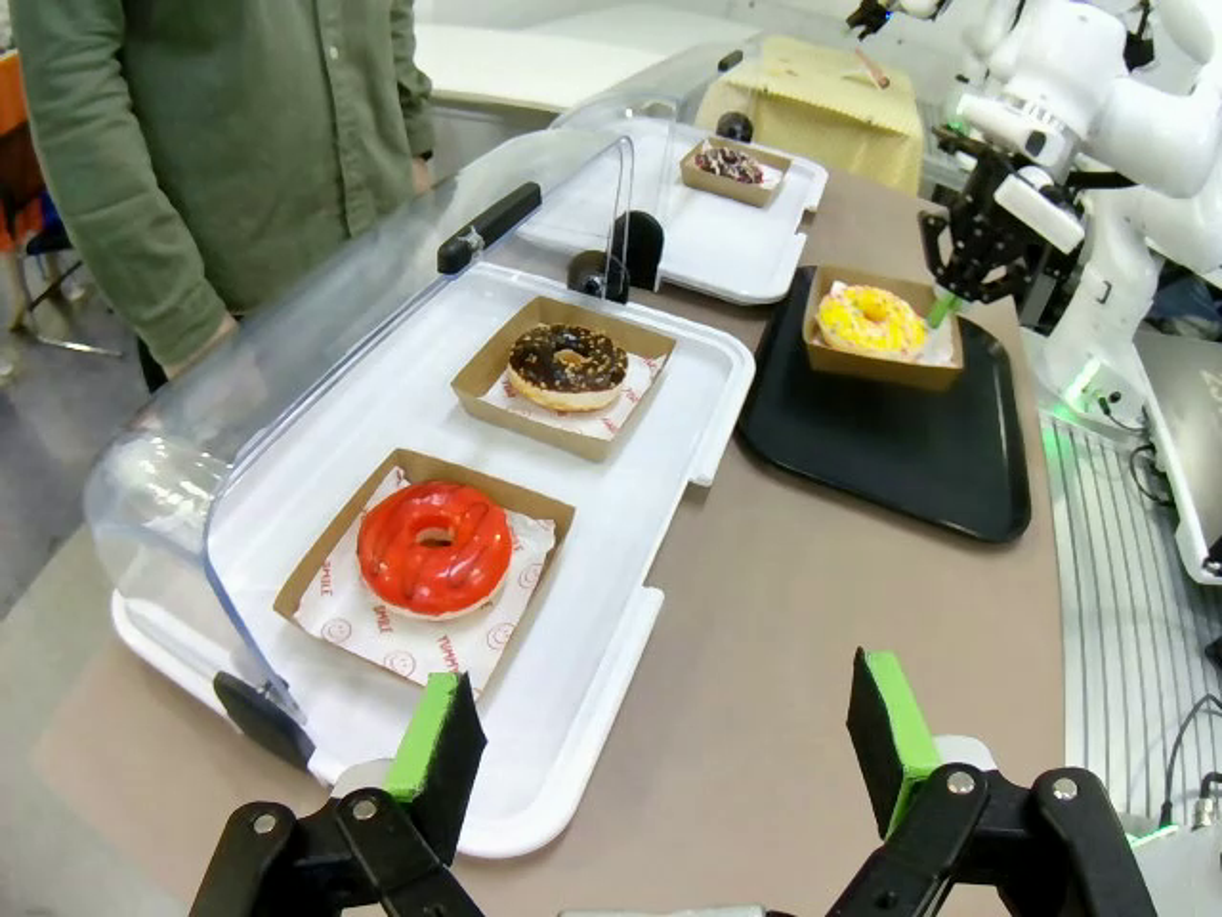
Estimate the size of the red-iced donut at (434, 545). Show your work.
Actual size ≈ 8.8 cm
Opposite edges: (360, 536), (509, 563)
Apparent size = √((509 - 360)² + (563 - 536)²) = 151 px
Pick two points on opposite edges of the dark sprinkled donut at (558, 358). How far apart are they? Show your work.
Actual size ≈ 9.2 cm
Opposite edges: (510, 359), (627, 359)
Apparent size = 627 - 510 = 117 px
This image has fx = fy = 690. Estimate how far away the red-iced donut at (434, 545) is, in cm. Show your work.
Depth = focal length × actual size / apparent size = 690 × 8.8 / 151 = 40.2 cm
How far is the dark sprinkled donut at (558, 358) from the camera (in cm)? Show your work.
Depth = focal length × actual size / apparent size = 690 × 9.2 / 117 = 54.3 cm
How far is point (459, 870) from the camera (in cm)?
29.7
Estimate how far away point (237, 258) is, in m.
0.568
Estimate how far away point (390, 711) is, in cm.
34.8
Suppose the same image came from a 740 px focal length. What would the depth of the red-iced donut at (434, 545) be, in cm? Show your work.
Depth = focal length × actual size / apparent size = 740 × 8.8 / 151 = 43.1 cm
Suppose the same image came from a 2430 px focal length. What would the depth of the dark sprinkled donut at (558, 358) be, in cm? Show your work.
Depth = focal length × actual size / apparent size = 2430 × 9.2 / 117 = 191.1 cm
